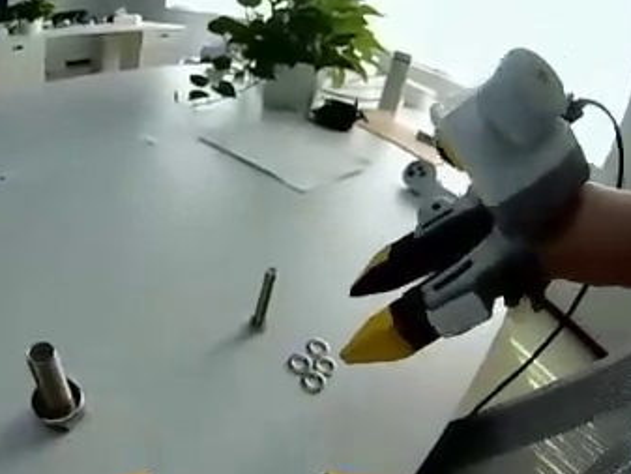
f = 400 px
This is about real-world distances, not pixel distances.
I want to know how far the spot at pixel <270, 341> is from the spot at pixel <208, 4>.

approximately 4132 mm

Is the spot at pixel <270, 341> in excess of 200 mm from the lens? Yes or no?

yes

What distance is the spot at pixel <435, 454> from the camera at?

approximately 305 mm

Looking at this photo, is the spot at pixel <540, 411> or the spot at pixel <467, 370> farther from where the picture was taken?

the spot at pixel <467, 370>

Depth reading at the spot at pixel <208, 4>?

approximately 3473 mm

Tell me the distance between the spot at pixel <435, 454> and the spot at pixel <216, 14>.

approximately 4142 mm

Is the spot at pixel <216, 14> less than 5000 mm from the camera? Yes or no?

yes

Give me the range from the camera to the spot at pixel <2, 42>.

approximately 1927 mm

